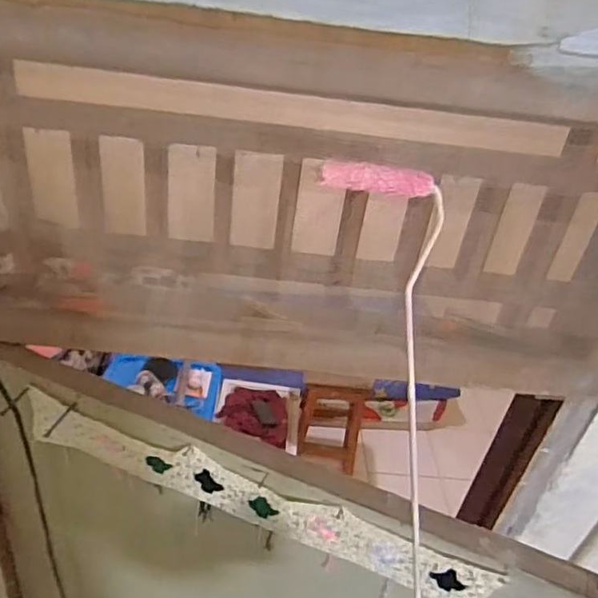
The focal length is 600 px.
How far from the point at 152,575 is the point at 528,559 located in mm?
607

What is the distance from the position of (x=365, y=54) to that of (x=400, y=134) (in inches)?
3.75

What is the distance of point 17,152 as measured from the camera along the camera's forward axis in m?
0.72

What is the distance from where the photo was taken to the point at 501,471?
0.99 meters

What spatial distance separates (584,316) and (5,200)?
736 millimetres

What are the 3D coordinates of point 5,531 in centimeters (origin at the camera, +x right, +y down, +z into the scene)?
(-51.1, 40.5, 98.4)

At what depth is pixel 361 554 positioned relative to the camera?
2.113 feet

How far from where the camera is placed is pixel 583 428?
34.15 inches

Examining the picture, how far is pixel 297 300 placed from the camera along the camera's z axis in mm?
785

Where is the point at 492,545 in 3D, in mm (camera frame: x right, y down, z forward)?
(196, 254, 600)

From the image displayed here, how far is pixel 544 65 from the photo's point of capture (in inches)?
24.01

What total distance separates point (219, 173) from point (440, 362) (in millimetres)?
410

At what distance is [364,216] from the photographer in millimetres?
758

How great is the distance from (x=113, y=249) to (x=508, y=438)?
26.93 inches

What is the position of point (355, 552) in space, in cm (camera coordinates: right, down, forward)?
(6.2, 28.4, 64.7)

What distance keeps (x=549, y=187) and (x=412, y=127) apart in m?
0.21

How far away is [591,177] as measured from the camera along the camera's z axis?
2.401ft

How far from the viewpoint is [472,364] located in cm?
85.9

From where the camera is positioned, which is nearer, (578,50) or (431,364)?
(578,50)
